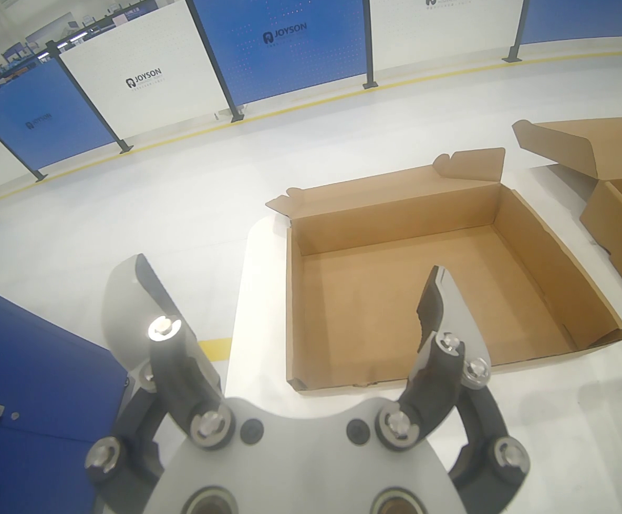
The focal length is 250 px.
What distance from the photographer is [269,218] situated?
1.642 feet

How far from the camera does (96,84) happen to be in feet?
8.152

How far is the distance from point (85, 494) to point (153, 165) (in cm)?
268.7

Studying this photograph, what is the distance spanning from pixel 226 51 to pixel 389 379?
3.135 metres

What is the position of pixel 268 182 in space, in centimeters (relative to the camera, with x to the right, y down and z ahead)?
(-32.9, -57.4, 193.0)

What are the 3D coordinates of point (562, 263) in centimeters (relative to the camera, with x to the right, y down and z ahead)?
(27.8, 0.8, 26.3)

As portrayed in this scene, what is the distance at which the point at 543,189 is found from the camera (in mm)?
409

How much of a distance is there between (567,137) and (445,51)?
2928 mm

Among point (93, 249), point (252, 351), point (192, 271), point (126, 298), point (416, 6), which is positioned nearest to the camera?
point (126, 298)

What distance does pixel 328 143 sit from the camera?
2.082 metres

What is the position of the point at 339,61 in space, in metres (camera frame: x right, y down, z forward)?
(0.290, -1.976, 2.473)

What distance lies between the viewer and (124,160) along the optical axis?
2862mm

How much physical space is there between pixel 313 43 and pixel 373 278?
2.871 meters

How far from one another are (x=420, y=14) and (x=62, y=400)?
3.548 meters

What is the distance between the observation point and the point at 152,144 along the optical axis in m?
2.962

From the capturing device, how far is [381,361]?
29.2 centimetres

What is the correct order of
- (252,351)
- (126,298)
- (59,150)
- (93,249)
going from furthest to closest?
(59,150)
(93,249)
(252,351)
(126,298)

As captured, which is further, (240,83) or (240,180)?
(240,83)

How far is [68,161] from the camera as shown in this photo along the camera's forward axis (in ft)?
10.481

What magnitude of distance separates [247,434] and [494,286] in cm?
36.2

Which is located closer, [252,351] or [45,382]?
[252,351]

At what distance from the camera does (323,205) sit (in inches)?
17.59

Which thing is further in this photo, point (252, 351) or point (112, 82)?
point (112, 82)
